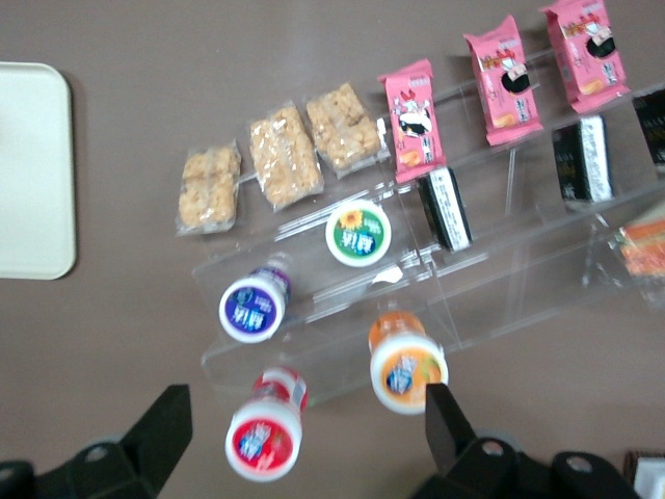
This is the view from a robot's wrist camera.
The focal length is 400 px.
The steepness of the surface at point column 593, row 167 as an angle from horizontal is 12°.
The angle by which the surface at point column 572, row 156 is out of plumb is 2°.
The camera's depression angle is 84°.
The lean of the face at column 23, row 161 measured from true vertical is 90°.
